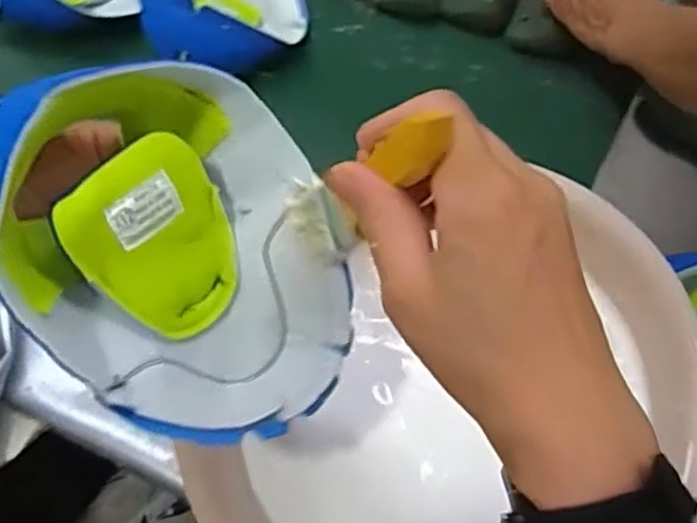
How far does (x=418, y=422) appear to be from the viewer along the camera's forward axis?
1.560ft

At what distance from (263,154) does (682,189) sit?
1.472ft

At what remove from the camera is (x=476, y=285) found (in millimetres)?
232

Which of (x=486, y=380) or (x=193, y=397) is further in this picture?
(x=193, y=397)

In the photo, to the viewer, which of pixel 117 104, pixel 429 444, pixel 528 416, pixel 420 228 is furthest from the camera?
pixel 429 444

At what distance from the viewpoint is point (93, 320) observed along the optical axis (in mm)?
350

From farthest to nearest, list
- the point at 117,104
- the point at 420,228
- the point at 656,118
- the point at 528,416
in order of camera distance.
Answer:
1. the point at 656,118
2. the point at 117,104
3. the point at 420,228
4. the point at 528,416

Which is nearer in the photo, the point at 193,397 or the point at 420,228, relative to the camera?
the point at 420,228

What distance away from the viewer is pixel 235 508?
43.0 cm

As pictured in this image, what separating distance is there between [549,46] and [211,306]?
514 mm

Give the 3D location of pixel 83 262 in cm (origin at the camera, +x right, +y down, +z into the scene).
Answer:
(-11.1, 0.1, 33.4)

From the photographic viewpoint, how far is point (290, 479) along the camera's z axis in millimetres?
451

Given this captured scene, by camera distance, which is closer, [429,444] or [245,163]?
[245,163]

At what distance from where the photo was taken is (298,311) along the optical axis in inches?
14.93

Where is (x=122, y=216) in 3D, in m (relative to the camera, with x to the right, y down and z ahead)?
(-0.096, -0.020, 0.338)

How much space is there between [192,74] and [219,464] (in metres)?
0.231

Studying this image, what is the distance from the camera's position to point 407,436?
0.470 metres

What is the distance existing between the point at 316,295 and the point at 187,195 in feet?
0.257

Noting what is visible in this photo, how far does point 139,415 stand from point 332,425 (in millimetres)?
167

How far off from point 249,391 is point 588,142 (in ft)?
1.591

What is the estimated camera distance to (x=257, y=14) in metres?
0.793

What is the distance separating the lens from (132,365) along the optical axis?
34.9 centimetres

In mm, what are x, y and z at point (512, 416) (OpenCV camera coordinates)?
(53, 50, 230)
